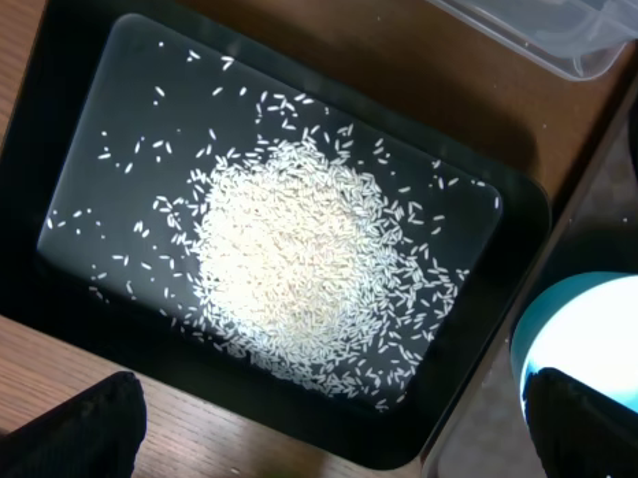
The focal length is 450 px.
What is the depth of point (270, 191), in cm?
26.1
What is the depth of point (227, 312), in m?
0.277
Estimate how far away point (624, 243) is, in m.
0.267
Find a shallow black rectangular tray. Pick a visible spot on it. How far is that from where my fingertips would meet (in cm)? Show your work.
Where the fingertips would meet: pixel (327, 394), depth: about 9.5 cm
Shallow black rectangular tray: pixel (17, 284), depth: about 25.8 cm
Forward = object depth - fingertip depth = 25.8 - 9.5 = 16.3 cm
Right of the fingertips: about -18.4 cm
Down from the fingertips: about -0.6 cm
Total distance = sqrt(forward^2 + right^2 + down^2) = sqrt(16.3^2 + (-18.4)^2 + (-0.6)^2) = 24.6 cm
